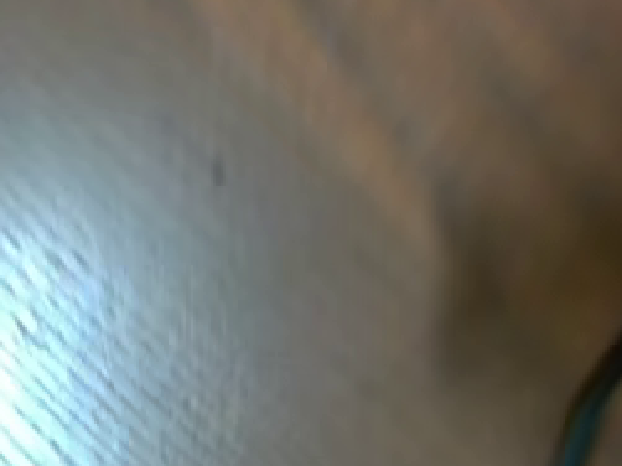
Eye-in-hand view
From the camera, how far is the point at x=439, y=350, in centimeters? 15.4 cm
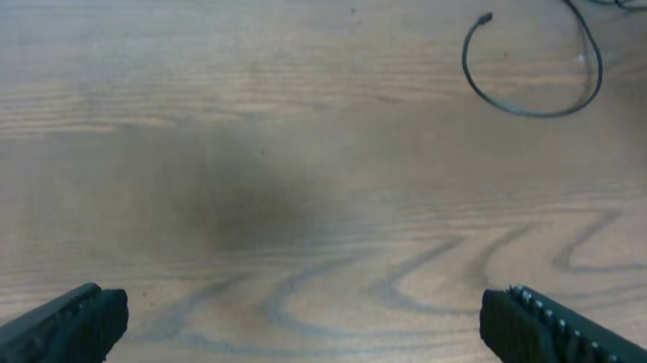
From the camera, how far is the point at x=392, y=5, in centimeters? 57.4 cm
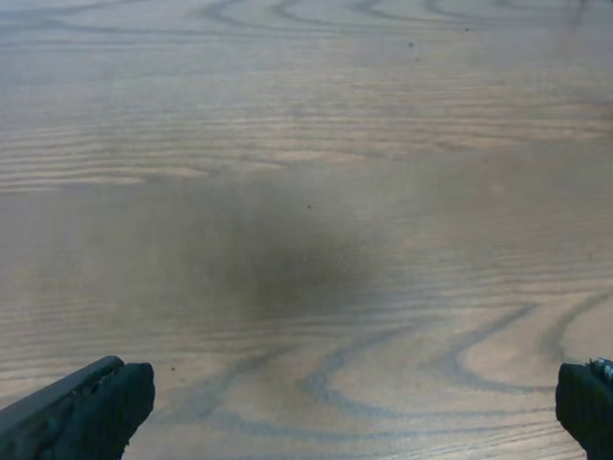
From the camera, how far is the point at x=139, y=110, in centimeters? 50.6 cm
